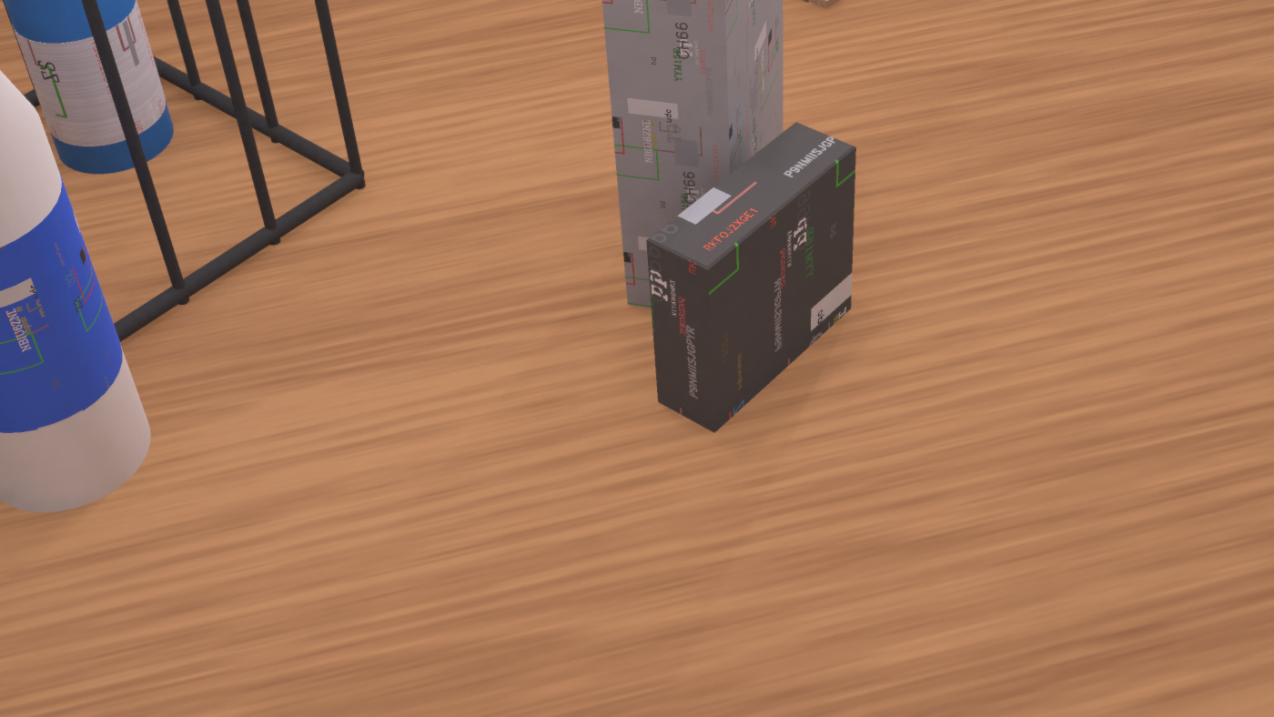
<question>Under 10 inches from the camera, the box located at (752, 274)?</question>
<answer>no</answer>
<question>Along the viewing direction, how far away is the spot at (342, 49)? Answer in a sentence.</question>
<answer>The spot at (342, 49) is at a depth of 32.4 inches.</answer>
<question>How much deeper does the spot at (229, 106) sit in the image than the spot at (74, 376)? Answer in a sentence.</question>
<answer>The distance from the camera to the spot at (229, 106) exceeds that to the spot at (74, 376) by 7.8 inches.</answer>
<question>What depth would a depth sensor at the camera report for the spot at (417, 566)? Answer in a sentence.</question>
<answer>Relative to the camera, the spot at (417, 566) sits at a depth of 22.9 inches.</answer>
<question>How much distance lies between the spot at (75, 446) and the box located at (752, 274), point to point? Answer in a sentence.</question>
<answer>From the spot at (75, 446) to the box located at (752, 274) it is 9.5 inches.</answer>
